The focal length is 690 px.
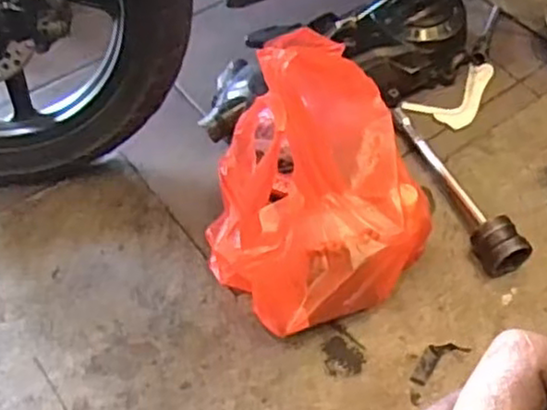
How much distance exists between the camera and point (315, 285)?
0.72 meters

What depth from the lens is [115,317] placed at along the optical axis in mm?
786

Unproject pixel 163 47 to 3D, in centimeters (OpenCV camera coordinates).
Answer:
(-12.0, -17.1, 75.4)

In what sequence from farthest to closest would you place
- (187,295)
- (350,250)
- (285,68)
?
(187,295) → (350,250) → (285,68)

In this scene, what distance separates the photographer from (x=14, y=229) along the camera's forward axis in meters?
0.85

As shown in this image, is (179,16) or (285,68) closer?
(285,68)

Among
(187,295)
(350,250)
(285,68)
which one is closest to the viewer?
(285,68)

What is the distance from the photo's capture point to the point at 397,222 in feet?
2.39

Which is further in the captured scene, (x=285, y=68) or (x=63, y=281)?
(x=63, y=281)

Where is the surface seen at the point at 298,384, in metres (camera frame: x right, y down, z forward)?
(0.027, 0.192, 0.740)

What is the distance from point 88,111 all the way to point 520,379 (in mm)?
734

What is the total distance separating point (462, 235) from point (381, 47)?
291 millimetres

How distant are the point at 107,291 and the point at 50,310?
6.6 cm

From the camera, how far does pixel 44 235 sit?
844 mm

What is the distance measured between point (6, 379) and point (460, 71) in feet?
2.38

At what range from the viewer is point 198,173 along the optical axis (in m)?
0.90

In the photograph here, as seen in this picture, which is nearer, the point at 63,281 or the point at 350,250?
the point at 350,250

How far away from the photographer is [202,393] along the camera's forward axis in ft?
2.40

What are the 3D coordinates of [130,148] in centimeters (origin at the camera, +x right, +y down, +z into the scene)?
(-19.0, -7.6, 92.2)

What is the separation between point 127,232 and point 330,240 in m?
0.27

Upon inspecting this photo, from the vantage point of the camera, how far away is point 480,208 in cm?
86.3

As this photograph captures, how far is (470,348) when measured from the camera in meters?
0.75

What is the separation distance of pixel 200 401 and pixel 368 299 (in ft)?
0.69
